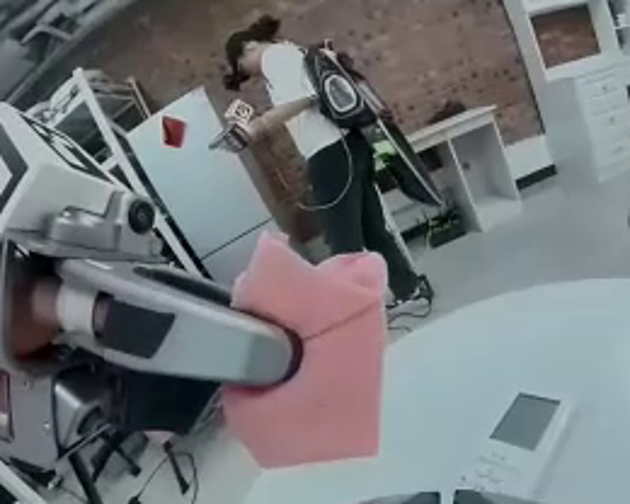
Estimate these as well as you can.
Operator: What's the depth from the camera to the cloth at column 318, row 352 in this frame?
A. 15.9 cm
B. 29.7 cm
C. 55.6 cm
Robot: A
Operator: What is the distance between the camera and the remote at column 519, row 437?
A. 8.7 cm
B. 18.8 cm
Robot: B
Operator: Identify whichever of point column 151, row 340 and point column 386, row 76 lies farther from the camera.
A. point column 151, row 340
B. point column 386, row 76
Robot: B
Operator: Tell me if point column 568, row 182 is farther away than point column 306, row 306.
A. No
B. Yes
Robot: B
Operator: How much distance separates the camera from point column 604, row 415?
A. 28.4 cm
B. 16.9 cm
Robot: B
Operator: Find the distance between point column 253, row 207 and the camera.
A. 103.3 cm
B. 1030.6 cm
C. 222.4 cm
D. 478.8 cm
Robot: C
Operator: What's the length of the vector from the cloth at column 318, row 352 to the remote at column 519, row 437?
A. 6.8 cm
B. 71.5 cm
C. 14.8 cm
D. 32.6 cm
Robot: C
